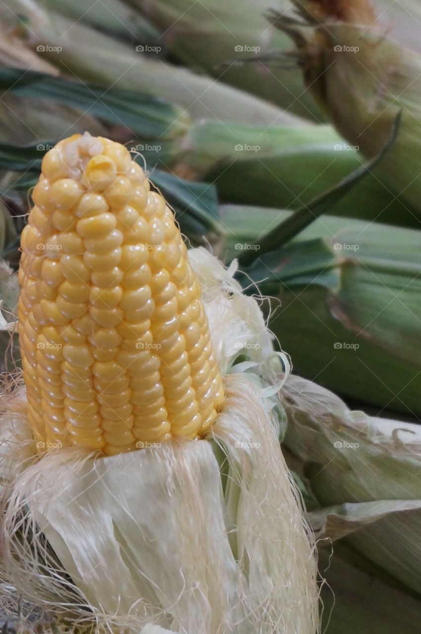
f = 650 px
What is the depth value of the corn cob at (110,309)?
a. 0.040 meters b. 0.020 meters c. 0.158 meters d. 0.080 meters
c.
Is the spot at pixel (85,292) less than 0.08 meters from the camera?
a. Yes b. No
b.
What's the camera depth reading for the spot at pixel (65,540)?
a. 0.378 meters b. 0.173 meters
b.
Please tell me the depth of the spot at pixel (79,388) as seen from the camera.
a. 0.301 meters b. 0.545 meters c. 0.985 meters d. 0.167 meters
d.
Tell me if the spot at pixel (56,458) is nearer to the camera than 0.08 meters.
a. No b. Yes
a.
